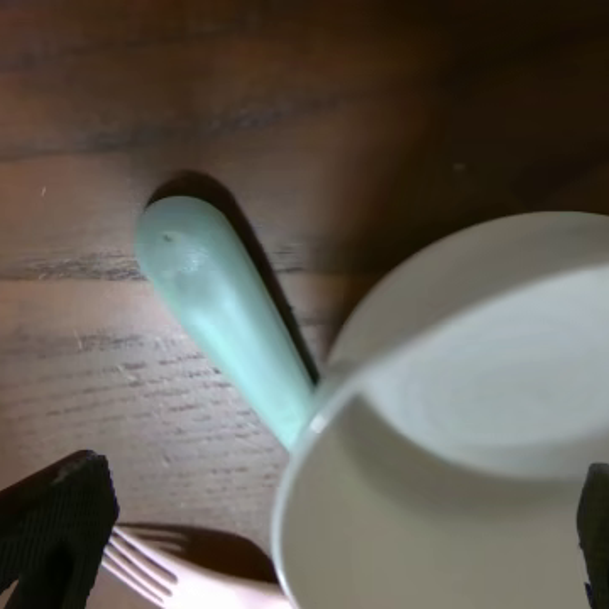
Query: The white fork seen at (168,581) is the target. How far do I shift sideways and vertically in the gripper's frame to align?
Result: left by 5.3 cm, down by 7.8 cm
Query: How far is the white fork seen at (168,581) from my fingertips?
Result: 10.4 cm
